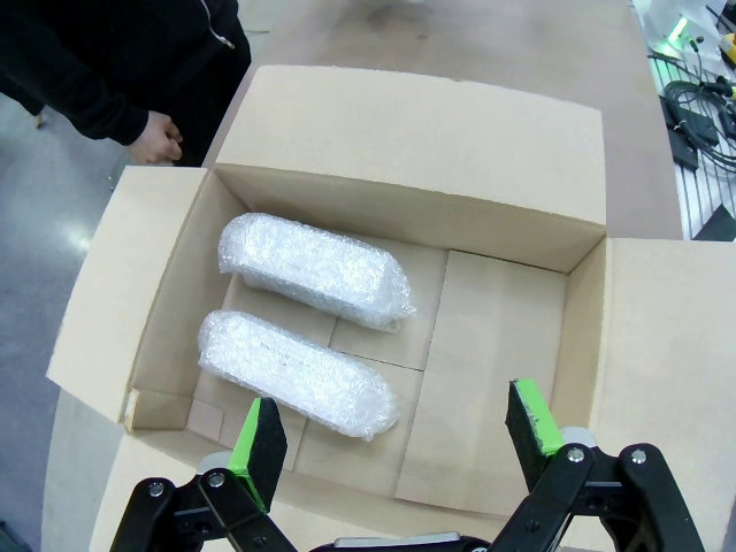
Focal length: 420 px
When the spot at (591, 121) and the spot at (521, 311) are compared by camera distance, the farther is the spot at (521, 311).
The range from the camera to the spot at (137, 374) is 30.6 cm.
The segment joining the spot at (521, 311) and the spot at (628, 166) has a length of 24.2 cm.
The spot at (231, 105) lies at roughly 51.6 cm from the camera.
